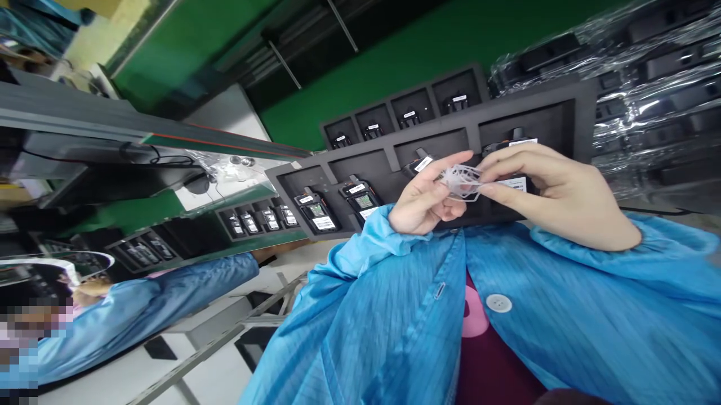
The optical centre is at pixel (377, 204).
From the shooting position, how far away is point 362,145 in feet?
0.903

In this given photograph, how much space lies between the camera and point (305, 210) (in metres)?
0.368

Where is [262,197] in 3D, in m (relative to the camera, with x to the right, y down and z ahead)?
(-0.493, -0.038, 0.759)

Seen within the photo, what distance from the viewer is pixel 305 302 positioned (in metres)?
0.215

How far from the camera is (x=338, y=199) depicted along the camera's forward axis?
359 mm

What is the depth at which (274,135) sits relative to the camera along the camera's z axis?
71.8cm

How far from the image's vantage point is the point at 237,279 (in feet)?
3.433

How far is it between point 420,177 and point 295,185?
0.266 metres

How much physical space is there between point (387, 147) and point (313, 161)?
13.4cm

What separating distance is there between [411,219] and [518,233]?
153mm

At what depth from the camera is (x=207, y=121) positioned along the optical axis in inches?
29.54

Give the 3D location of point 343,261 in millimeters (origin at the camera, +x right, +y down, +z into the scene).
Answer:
(-52, 120, 282)

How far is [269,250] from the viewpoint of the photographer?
4.523 feet

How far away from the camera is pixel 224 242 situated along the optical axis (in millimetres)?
884

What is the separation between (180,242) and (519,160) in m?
1.224

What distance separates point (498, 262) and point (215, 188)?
3.650ft

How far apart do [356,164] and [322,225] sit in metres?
0.187

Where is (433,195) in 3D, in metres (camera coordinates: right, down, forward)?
(0.053, -0.011, 0.164)
